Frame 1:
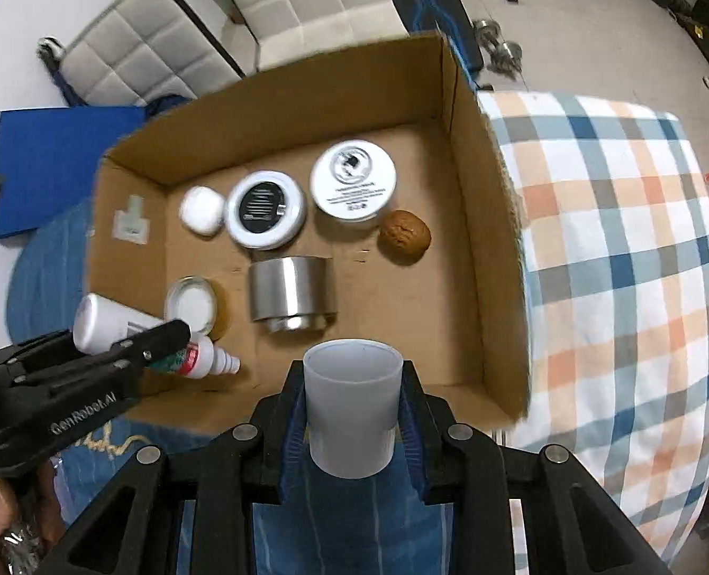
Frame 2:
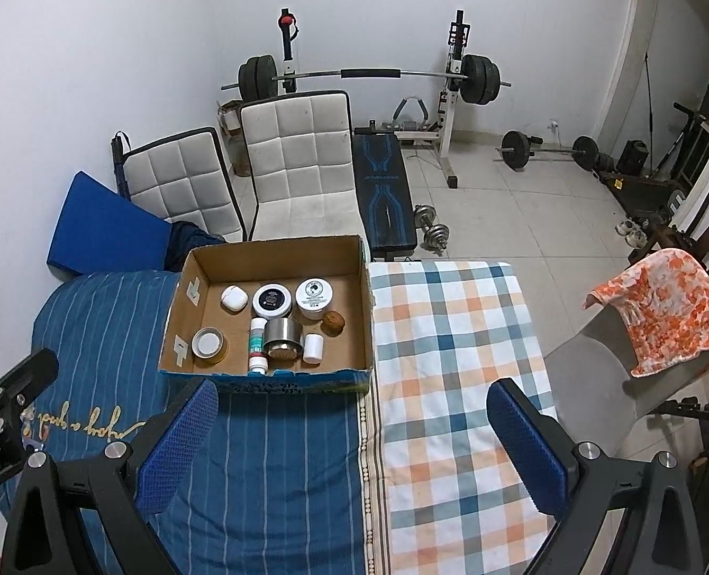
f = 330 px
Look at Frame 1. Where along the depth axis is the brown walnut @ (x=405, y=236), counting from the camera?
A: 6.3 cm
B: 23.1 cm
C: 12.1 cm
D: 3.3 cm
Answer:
B
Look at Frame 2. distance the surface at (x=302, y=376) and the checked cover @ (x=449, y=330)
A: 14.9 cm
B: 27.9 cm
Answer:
B
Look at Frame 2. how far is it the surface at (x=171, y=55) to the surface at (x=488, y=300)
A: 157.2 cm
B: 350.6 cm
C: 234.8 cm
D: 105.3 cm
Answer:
A
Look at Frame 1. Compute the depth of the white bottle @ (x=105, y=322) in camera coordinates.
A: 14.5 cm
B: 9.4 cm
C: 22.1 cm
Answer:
A
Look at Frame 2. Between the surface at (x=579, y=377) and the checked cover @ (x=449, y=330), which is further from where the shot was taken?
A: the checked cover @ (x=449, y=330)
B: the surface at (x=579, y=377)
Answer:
B
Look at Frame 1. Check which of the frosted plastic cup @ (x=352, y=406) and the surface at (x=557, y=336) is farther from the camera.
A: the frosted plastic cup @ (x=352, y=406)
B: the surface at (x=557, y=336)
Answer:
B
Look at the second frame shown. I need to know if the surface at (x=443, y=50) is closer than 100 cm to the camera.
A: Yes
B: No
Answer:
B
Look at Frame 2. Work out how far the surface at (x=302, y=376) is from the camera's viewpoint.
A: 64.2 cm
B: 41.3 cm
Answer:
B
